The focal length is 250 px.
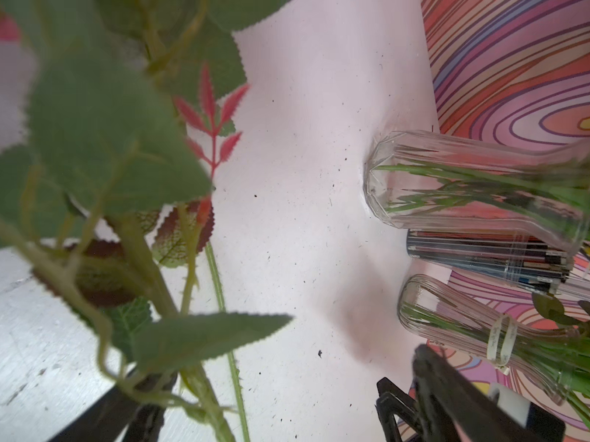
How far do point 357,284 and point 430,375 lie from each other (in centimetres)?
25.8

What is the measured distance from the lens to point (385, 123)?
1.028ft

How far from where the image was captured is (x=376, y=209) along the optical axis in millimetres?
302

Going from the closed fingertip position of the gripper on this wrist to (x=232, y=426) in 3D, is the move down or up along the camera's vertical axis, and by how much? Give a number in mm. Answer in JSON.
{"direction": "down", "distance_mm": 121}

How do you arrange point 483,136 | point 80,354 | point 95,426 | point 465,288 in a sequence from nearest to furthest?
point 95,426
point 80,354
point 483,136
point 465,288

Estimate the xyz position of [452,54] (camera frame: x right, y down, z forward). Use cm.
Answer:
(24.2, -24.1, 38.3)

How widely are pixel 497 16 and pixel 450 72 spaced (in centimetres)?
8.4

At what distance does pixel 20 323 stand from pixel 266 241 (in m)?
0.144

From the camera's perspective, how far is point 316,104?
22.1cm

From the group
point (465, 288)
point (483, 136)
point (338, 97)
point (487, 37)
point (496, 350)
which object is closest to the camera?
point (338, 97)

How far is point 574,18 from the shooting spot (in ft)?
0.973

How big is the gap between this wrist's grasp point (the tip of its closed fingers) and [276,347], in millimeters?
162

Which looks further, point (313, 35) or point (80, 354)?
point (313, 35)

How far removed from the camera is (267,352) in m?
0.236

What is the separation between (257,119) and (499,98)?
434 mm

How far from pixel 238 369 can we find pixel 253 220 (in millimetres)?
122

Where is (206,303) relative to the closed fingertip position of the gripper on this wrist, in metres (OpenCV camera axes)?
(-0.063, 0.007, 0.083)

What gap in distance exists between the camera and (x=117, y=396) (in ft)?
0.226

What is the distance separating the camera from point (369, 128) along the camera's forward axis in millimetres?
288

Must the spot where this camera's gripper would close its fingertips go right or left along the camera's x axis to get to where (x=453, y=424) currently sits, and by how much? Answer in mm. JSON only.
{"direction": "right", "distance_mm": 50}

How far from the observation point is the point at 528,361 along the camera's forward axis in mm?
350

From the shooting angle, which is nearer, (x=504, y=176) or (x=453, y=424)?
(x=453, y=424)

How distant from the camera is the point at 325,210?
257 mm

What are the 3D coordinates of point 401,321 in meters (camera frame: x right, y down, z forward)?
(0.194, 0.172, 0.460)

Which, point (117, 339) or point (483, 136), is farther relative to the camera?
point (483, 136)

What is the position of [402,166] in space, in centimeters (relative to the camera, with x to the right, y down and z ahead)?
(11.5, -5.5, 26.8)

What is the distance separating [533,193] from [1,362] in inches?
13.89
